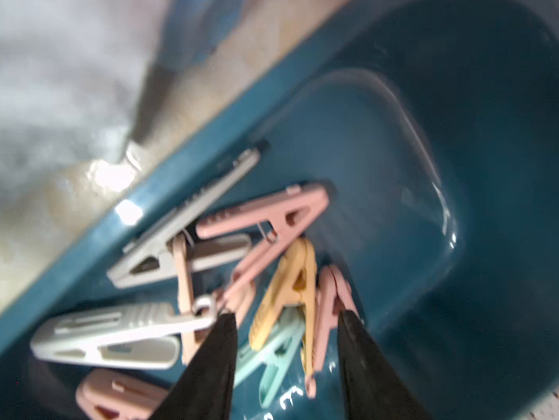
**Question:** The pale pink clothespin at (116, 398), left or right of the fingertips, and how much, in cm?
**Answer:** Something like 8.0 cm to the left.

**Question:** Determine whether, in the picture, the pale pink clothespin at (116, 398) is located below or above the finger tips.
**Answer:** The pale pink clothespin at (116, 398) appears below the finger tips in the picture.

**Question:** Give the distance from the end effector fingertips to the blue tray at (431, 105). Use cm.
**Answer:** It's 10.6 cm.

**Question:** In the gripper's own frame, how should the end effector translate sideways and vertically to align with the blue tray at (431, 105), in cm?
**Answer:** Move the gripper 6.3 cm to the right and 6.5 cm up.

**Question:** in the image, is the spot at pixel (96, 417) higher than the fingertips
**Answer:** No.

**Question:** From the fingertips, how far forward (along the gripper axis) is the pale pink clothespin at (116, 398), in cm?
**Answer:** About 0.7 cm, forward only.

